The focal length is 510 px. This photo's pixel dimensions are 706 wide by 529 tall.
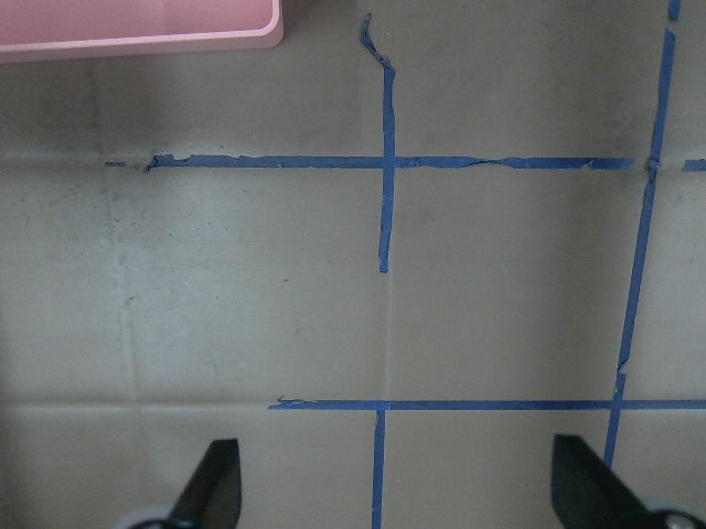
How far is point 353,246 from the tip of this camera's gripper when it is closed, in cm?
32.5

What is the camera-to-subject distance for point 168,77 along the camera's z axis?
0.437 metres

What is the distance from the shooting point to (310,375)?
50.8 centimetres

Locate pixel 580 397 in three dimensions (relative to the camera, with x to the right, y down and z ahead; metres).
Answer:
(0.227, 0.134, 0.517)

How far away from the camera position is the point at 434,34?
432mm

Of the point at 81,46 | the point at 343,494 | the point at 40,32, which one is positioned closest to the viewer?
the point at 81,46

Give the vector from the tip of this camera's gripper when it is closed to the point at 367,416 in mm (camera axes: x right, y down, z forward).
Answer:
(1, 96, 359)

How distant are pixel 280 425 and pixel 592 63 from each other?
44.5 cm

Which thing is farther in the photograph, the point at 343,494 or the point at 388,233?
the point at 343,494

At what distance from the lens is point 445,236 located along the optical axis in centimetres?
47.5

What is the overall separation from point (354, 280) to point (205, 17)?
259 mm

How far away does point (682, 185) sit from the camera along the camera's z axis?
466 mm

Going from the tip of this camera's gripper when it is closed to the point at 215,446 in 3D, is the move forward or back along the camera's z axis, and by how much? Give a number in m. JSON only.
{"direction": "back", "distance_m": 0.021}

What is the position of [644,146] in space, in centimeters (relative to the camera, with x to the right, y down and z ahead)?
(25.8, -10.6, 45.7)

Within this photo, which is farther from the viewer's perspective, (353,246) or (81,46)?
(353,246)

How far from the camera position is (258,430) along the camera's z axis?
522 millimetres

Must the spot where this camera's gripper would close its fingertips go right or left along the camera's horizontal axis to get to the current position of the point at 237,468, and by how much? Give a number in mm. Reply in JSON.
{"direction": "left", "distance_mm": 45}

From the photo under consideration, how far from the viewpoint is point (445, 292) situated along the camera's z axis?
48.8cm

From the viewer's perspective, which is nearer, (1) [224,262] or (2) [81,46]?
(2) [81,46]

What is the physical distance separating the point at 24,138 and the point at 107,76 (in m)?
0.094

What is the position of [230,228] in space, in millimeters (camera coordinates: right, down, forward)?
(-115, -33, 470)

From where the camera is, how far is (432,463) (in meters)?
0.534

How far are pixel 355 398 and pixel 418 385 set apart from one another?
6.4 cm

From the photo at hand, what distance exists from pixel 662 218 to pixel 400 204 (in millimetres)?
243

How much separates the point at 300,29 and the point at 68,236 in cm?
27.9

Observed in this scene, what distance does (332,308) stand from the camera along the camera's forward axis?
0.491 metres

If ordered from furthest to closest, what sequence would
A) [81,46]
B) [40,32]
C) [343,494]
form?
[343,494], [40,32], [81,46]
